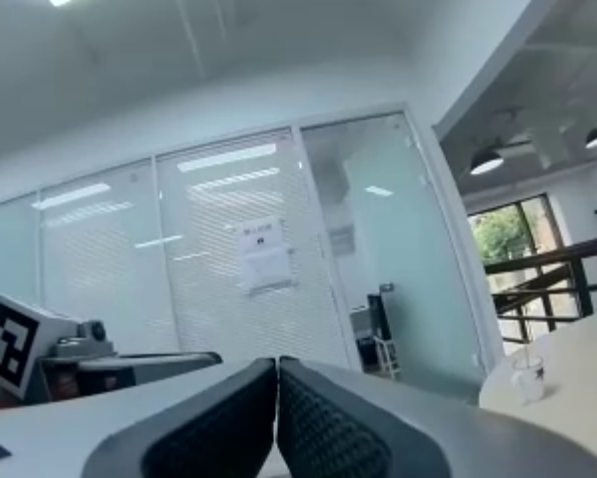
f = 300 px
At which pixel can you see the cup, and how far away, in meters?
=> (528,377), 0.60 m
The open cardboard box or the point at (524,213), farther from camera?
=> No open cardboard box in this image
